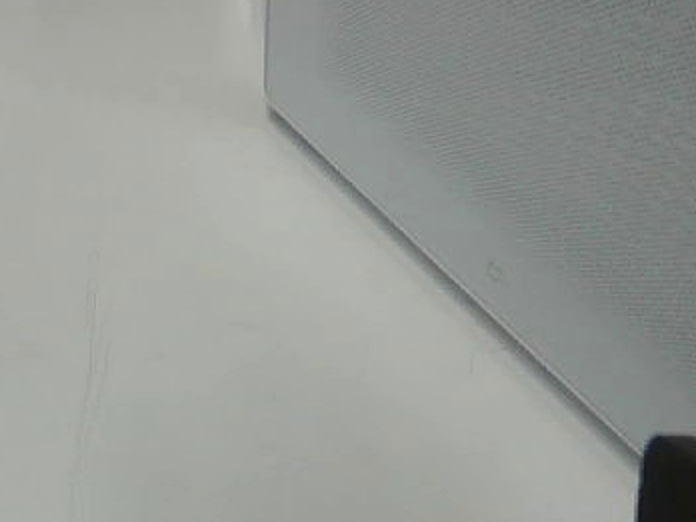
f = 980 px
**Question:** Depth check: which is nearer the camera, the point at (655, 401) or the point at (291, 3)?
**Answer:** point at (655, 401)

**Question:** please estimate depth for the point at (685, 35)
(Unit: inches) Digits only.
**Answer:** 12.4

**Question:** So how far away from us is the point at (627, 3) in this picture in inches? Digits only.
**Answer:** 12.8

